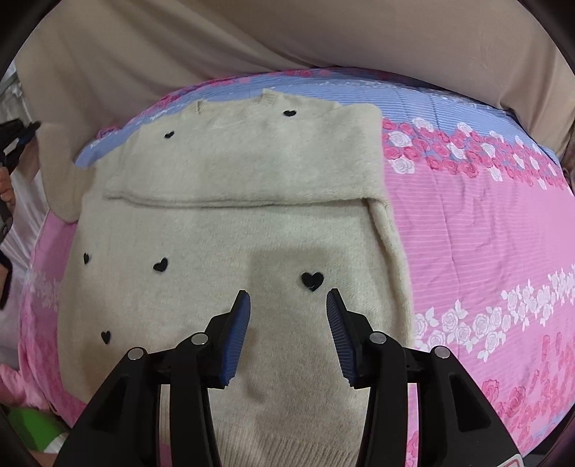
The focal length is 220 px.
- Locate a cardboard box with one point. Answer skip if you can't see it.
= skip
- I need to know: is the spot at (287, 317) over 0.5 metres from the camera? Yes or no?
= No
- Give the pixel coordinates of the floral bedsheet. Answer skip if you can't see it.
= (467, 223)
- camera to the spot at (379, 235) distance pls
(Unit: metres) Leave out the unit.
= 0.209
